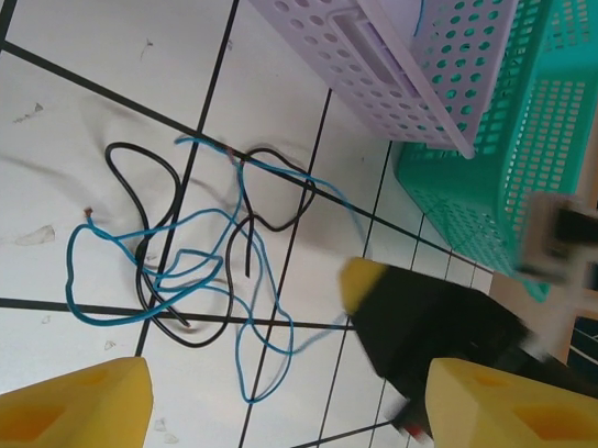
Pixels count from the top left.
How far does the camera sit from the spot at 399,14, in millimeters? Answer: 370 mm
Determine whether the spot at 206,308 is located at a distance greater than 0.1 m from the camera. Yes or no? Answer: Yes
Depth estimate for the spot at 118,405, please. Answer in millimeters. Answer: 78 mm
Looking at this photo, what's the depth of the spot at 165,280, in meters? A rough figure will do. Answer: 0.23 m
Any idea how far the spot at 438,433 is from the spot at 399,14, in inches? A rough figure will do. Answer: 14 in
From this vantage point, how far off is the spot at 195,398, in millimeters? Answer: 262 mm
